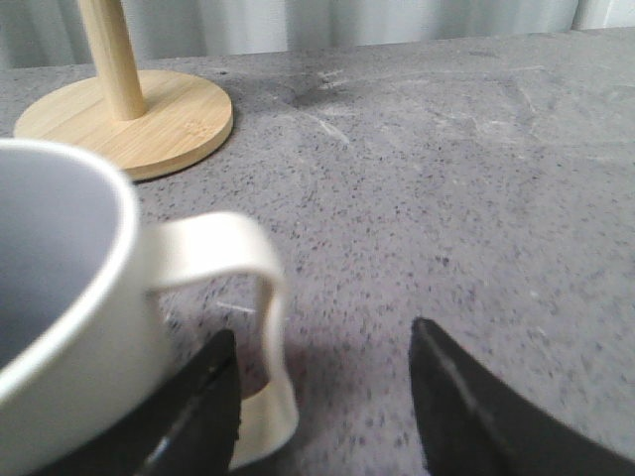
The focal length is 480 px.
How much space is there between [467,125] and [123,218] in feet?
0.817

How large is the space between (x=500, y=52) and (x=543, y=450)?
37.6 centimetres

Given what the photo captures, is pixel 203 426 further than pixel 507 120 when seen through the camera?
No

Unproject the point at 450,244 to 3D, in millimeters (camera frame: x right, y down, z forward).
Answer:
(55, 7, 208)

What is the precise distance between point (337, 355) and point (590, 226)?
5.12 inches

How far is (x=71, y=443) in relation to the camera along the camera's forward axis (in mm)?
74

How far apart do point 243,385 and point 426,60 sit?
302mm

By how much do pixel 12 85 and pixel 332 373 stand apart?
13.77 inches

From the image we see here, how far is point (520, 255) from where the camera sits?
202mm

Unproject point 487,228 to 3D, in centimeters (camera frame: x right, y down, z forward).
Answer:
(7.4, 0.0, 21.6)

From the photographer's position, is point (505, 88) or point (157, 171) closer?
point (157, 171)

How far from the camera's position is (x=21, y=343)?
123 millimetres

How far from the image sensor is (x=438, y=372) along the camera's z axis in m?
0.094

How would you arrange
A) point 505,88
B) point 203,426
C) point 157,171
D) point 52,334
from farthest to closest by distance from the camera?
point 505,88, point 157,171, point 203,426, point 52,334

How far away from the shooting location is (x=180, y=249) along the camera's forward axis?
0.085 metres

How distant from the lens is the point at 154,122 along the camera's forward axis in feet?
0.908

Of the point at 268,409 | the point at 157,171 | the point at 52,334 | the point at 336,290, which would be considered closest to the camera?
the point at 52,334

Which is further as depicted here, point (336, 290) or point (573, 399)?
point (336, 290)

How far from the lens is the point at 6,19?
0.415 metres

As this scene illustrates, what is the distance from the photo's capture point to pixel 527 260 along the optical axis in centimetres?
19.9

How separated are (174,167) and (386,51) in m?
0.220

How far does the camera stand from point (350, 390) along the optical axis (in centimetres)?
15.5

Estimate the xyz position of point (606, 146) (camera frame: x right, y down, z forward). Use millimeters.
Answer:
(155, -44, 267)
